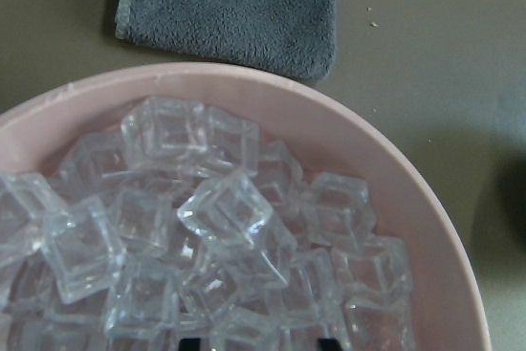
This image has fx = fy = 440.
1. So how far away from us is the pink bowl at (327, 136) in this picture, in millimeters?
165
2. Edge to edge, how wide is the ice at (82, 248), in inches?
0.9
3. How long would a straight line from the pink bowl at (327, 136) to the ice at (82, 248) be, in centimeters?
9.5
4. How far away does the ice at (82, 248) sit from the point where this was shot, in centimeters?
14.6
